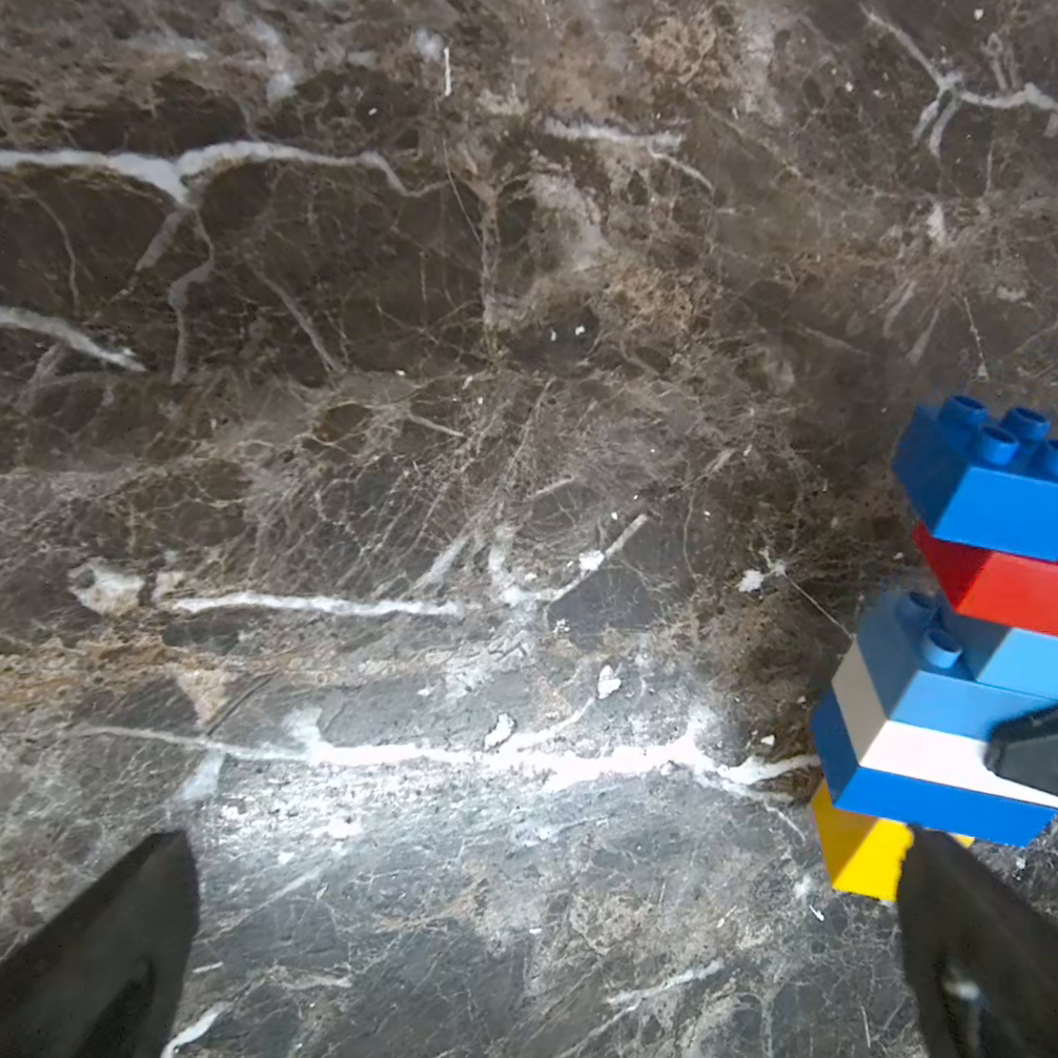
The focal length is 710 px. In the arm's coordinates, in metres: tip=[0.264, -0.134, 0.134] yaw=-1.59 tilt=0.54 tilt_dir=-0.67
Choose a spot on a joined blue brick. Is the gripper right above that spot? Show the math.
Joined blue brick: pixel (1028, 662)
Going straight down, the gripper lands at: (404, 637)
Error right in the image ≈ 0.148 m
Error up in the image ≈ 0.001 m
Image right, in the arm's axes = (cos(yaw), sin(yaw)) = (cos(-1.59), sin(-1.59)) = (-0.019, -1.000)
Image up, in the arm's axes = (-sin(yaw), cos(yaw)) = (1.000, -0.019)
Move = error right · image right + error up · image up = 0.148 · (-0.019, -1.000) + 0.001 · (1.000, -0.019) = (-0.002, -0.148) m
Target = tip + move = (0.264, -0.134) + (-0.002, -0.148) = (0.262, -0.282) m
Length of the move = √((-0.002)² + (-0.148)²) = 0.148 m
Lined up (within 0.02 m)? 0.148 ≥ 0.02, so no
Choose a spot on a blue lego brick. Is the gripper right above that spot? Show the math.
Blue lego brick: pixel (999, 490)
Going straight down, the gripper lands at: (404, 637)
Error right in the image ≈ 0.121 m
Error up in the image ≈ 0.044 m
Image right, in the arm's axes = (cos(yaw), sin(yaw)) = (cos(-1.59), sin(-1.59)) = (-0.019, -1.000)
Image up, in the arm's axes = (-sin(yaw), cos(yaw)) = (1.000, -0.019)
Move = error right · image right + error up · image up = 0.121 · (-0.019, -1.000) + 0.044 · (1.000, -0.019) = (0.042, -0.122) m
Target = tip + move = (0.264, -0.134) + (0.042, -0.122) = (0.306, -0.256) m
Length of the move = √(0.042² + (-0.122)²) = 0.129 m
Lined up (within 0.02 m)? 0.129 ≥ 0.02, so no
